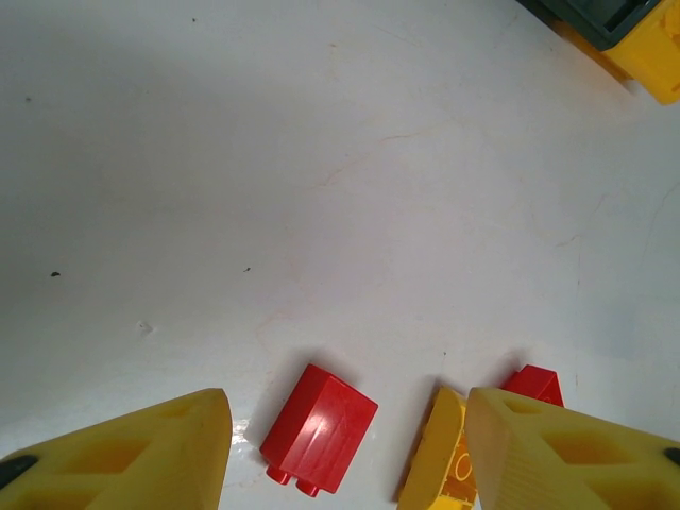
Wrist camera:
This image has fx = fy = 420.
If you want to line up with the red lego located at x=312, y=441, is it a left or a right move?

Left!

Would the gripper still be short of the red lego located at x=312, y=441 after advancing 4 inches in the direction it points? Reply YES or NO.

NO

